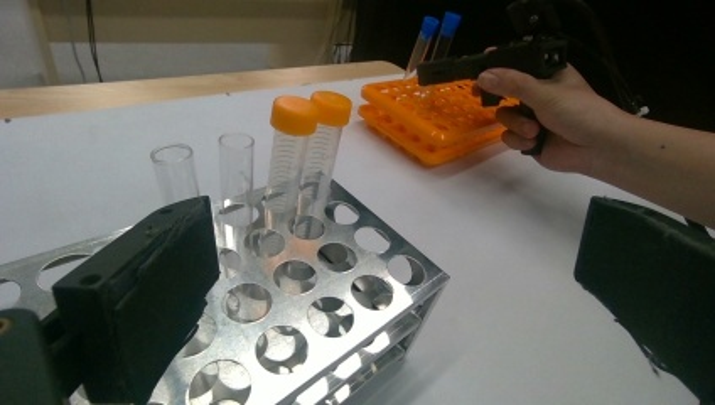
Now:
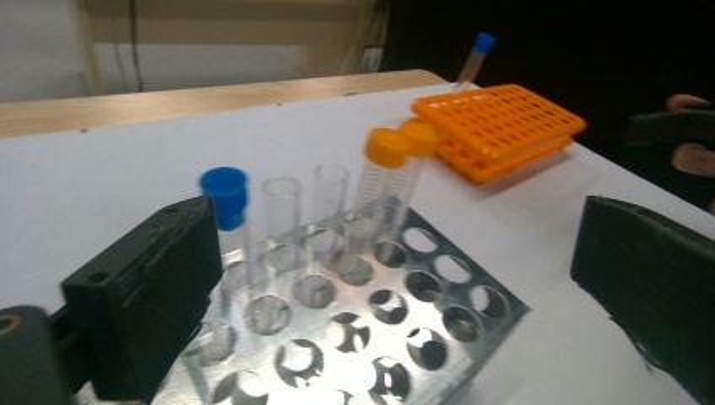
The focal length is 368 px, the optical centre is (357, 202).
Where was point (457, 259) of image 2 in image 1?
[379, 230]
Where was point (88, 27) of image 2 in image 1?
[41, 25]
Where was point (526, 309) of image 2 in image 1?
[446, 277]
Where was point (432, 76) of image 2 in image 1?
[393, 67]
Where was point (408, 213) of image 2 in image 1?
[332, 187]
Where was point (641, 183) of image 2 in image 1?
hidden
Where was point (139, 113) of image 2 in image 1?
[77, 105]
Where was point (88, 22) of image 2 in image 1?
[40, 20]
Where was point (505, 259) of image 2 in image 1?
[451, 238]
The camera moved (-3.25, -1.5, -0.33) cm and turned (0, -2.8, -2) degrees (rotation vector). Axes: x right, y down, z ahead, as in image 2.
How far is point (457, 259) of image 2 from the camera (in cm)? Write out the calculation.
Match in image 1: (379, 230)
Lens distortion: small
Without the rotation = (379, 230) rotated by (0, 2.8, 2) degrees = (396, 231)
Parallax in x = 396 - 457 = -61 px
Pixels from centre = 396 - 357 = 39 px
Depth = (focal length * move right - pixels from centre * move ahead) / parallax = (368 * (-3.25) - 39 * (-0.33)) / (-61) = (-1196 - (-12.87)) / (-61) = -1183.13 / (-61) = 19.4 cm
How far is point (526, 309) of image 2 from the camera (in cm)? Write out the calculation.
Match in image 1: (446, 277)
Lens distortion: small
Without the rotation = (446, 277) rotated by (0, 2.8, 2) degrees = (463, 281)
Parallax in x = 463 - 526 = -63 px
Pixels from centre = 463 - 357 = 106 px
Depth = (focal length * move right - pixels from centre * move ahead) / parallax = (368 * (-3.25) - 106 * (-0.33)) / (-63) = (-1196 - (-34.98)) / (-63) = -1161.02 / (-63) = 18.4 cm
